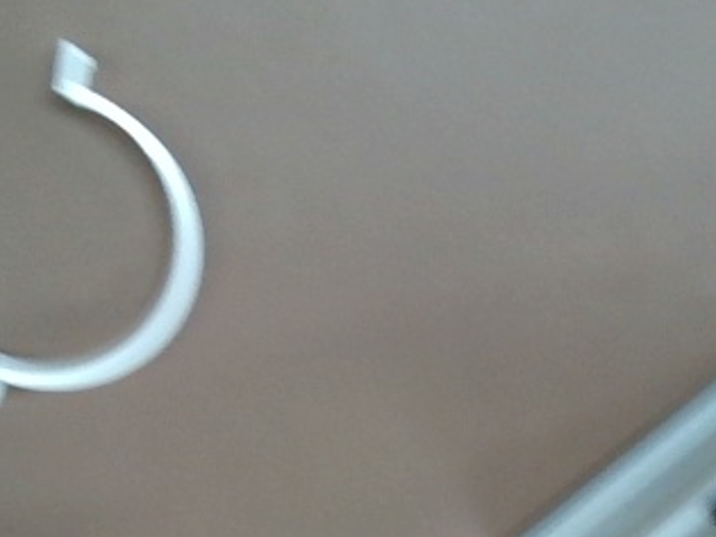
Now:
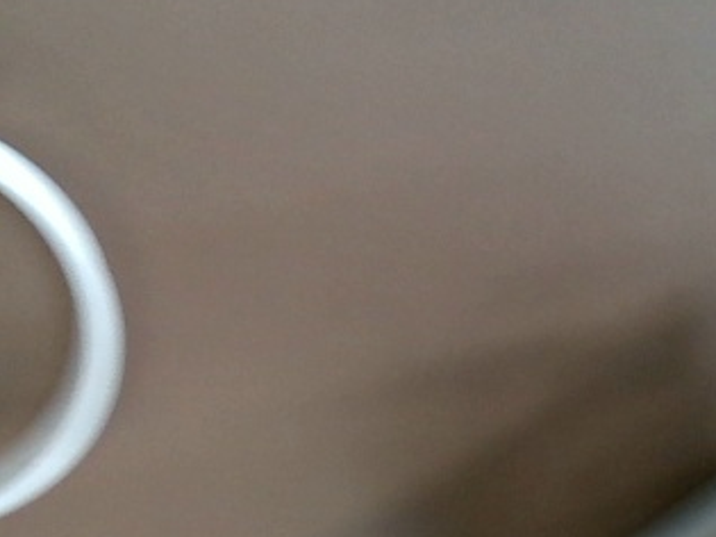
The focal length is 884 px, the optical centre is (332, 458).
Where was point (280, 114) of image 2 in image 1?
[304, 86]
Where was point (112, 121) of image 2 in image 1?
[192, 94]
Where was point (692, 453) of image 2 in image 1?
[675, 364]
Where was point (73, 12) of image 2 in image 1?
[166, 24]
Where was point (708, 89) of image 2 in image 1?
[620, 57]
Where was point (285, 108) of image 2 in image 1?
[307, 82]
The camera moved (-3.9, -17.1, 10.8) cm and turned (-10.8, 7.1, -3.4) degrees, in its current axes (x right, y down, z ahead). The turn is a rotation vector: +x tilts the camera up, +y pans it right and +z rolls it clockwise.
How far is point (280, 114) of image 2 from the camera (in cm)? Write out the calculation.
Match in image 1: (304, 86)
Lens distortion: small
Without the rotation = (304, 86) rotated by (10.8, -7.1, 3.4) degrees = (214, -140)
Disparity in y = -140 − 114 = -254 px
Pixels from centre = -140 − 458 = -598 px
Depth = (focal length × move down − pixels from centre × move ahead) ÷ disparity = (884 × (-17.1) − (-598) × 10.8) ÷ (-254) = (-15116.4 − (-6458.4)) ÷ (-254) = -8658 ÷ (-254) = 34.1 cm
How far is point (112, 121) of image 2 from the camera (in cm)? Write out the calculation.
Match in image 1: (192, 94)
Lens distortion: small
Without the rotation = (192, 94) rotated by (10.8, -7.1, 3.4) degrees = (85, -147)
Disparity in y = -147 − 121 = -268 px
Pixels from centre = -147 − 458 = -605 px
Depth = (focal length × move down − pixels from centre × move ahead) ÷ disparity = (884 × (-17.1) − (-605) × 10.8) ÷ (-268) = (-15116.4 − (-6534)) ÷ (-268) = -8582.4 ÷ (-268) = 32.0 cm
